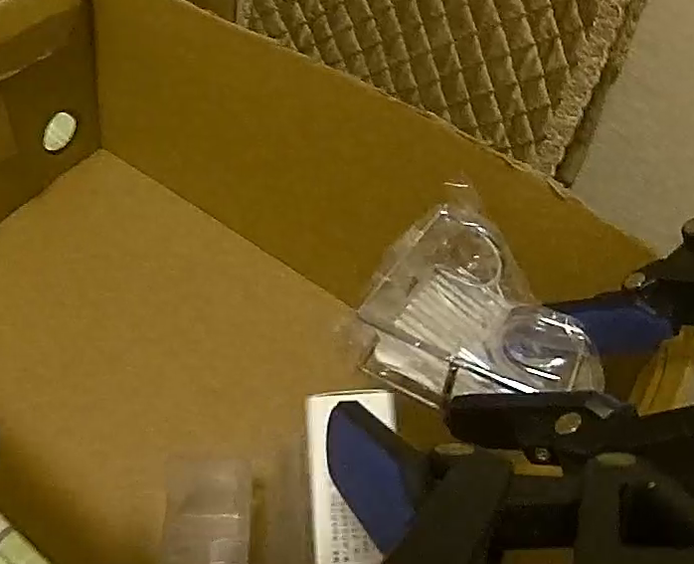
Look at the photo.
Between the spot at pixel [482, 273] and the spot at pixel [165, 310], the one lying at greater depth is the spot at pixel [165, 310].
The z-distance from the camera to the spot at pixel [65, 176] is 0.409m.
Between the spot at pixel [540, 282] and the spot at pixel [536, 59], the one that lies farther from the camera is the spot at pixel [536, 59].
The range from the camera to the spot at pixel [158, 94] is 0.370m.
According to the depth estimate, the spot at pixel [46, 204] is 0.395m from the camera.
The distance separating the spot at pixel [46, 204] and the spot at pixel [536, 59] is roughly 0.469m.
